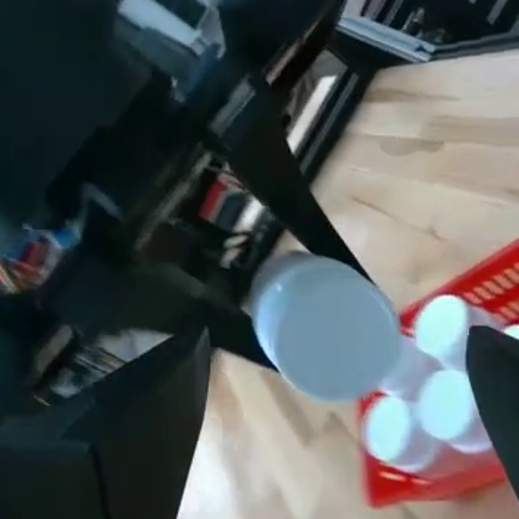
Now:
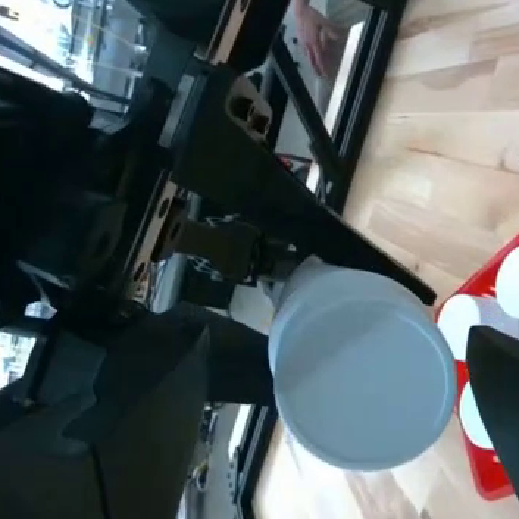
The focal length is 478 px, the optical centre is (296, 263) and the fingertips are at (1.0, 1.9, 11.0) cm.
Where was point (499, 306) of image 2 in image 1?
[413, 344]
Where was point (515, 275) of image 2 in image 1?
[432, 319]
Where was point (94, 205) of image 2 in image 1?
[159, 158]
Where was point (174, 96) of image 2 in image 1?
[229, 98]
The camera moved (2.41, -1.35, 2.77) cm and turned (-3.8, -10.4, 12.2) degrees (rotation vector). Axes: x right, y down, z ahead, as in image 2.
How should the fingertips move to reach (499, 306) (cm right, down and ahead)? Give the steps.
In image 1: (413, 344)
Lens distortion: small
Corrected for the turn = (413, 344) rotated by (3.8, 10.4, -12.2) degrees = (521, 279)
Parallax in y = 279 - 306 = -27 px
Pixels from centre = 279 - 263 = 16 px
Depth = (focal length · move down - pixels from centre · move ahead) / parallax = (478 · (-1.35) - 16 · 2.77) / (-27) = (-645.3 - 44.32) / (-27) = -689.62 / (-27) = 25.5 cm
Right of the camera = (x - centre x) · depth / focal length = (499 - 296) · 25.5 / 478 = 10.8 cm
Down from the camera = (y - centre y) · depth / focal length = (306 - 263) · 25.5 / 478 = 2.3 cm
Offset = (right, down, depth) - fingertips = (10.8, 2.3, 25.5) - (1.0, 1.9, 11.0) = (9.8, 0.4, 14.5) cm
Between the fingers? no
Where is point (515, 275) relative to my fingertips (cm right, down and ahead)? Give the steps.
In image 1: (432, 319)
Lens distortion: small
Corrected for the turn = (432, 319) rotated by (3.8, 10.4, -12.2) degrees = (537, 248)
Parallax in y = 248 - 275 = -27 px
Pixels from centre = 248 - 263 = -15 px
Depth = (focal length · move down - pixels from centre · move ahead) / parallax = (478 · (-1.35) - (-15) · 2.77) / (-27) = (-645.3 - (-41.55)) / (-27) = -603.75 / (-27) = 22.4 cm
Right of the camera = (x - centre x) · depth / focal length = (515 - 296) · 22.4 / 478 = 10.3 cm
Down from the camera = (y - centre y) · depth / focal length = (275 - 263) · 22.4 / 478 = 0.6 cm
Offset = (right, down, depth) - fingertips = (10.3, 0.6, 22.4) - (1.0, 1.9, 11.0) = (9.3, -1.3, 11.4) cm
Between the fingers? no
